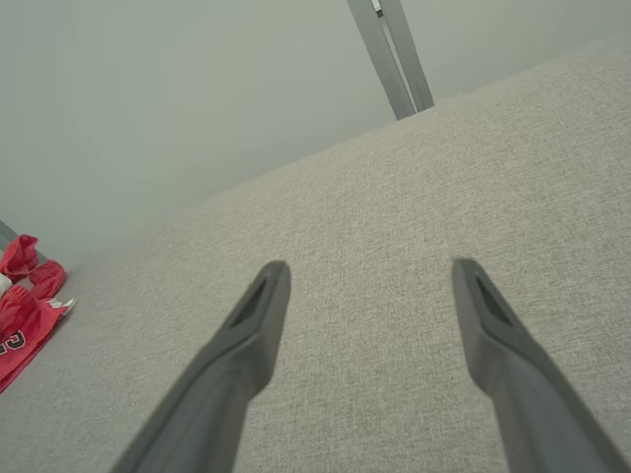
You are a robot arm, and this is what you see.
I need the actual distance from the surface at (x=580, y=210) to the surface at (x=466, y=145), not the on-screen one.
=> 5.0 inches
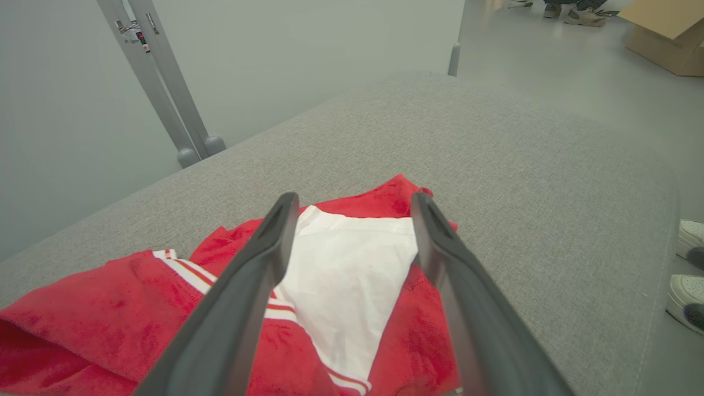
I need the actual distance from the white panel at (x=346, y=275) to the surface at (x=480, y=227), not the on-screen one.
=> 6.1 inches
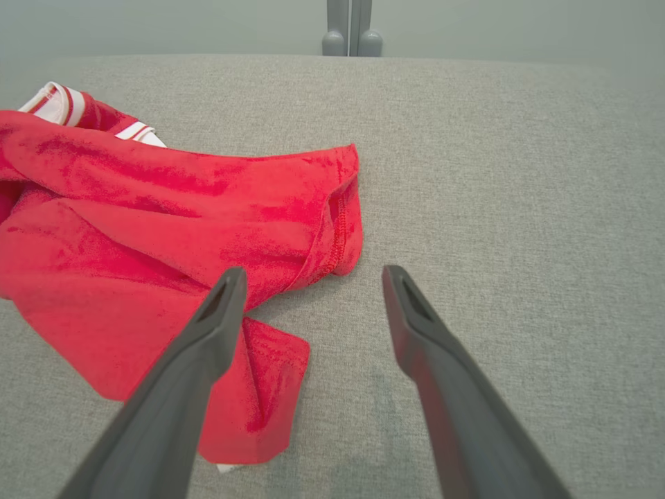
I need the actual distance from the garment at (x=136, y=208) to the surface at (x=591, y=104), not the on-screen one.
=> 15.4 inches
